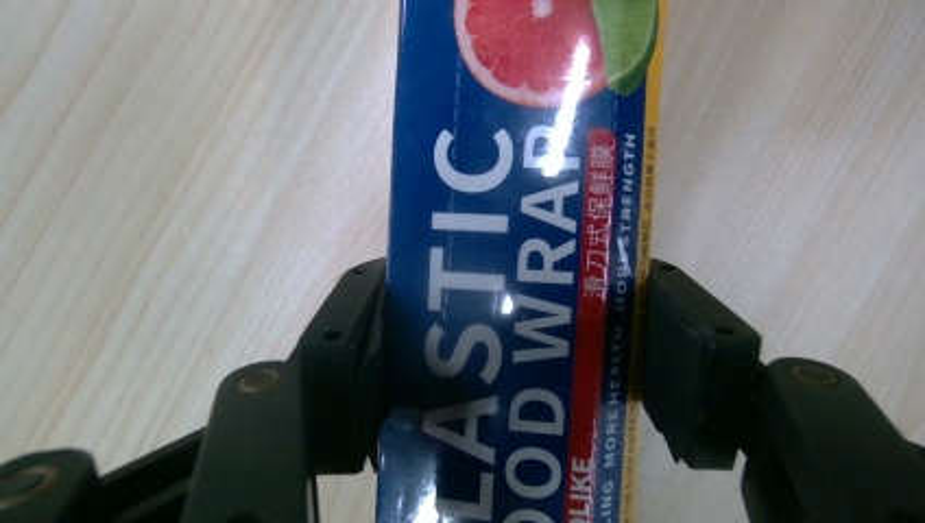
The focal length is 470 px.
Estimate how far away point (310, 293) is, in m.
0.142
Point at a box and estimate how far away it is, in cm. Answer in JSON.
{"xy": [529, 92], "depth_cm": 7.2}
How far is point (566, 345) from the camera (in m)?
0.075
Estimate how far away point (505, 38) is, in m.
0.071
